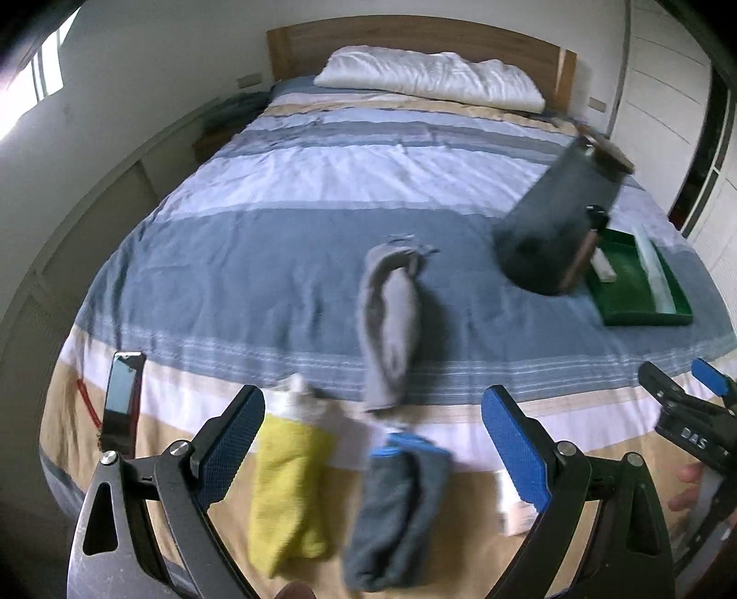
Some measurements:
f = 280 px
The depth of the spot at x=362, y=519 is 20.0 cm.
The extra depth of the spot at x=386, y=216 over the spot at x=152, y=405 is 18.4 cm.
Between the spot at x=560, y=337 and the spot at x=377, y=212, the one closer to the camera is the spot at x=560, y=337.
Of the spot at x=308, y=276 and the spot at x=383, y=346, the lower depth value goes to the spot at x=383, y=346.
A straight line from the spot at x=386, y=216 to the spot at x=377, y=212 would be 2.1 cm long.
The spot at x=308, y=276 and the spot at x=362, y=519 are 30.5 cm apart.
